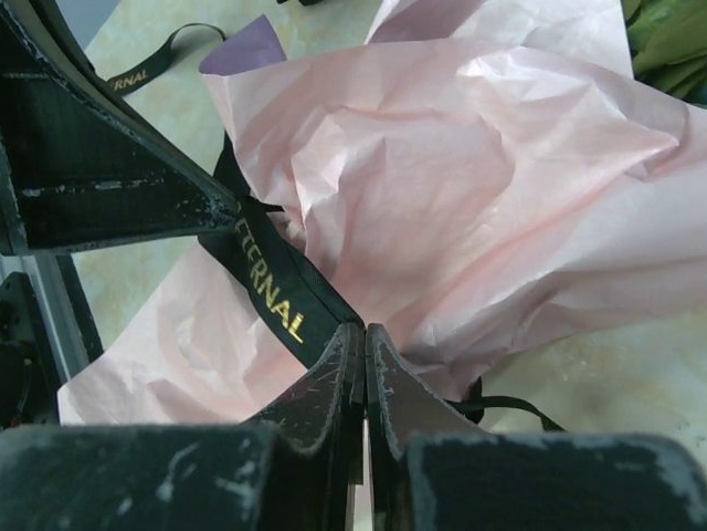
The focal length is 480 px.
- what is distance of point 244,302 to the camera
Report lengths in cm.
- 20.9 cm
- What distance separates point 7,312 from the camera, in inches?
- 16.5 in
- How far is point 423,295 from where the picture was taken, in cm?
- 16.4 cm
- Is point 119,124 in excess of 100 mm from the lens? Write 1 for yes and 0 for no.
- 1
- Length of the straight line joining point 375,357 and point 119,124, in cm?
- 13.2 cm
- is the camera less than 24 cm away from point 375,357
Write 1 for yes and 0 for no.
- 1
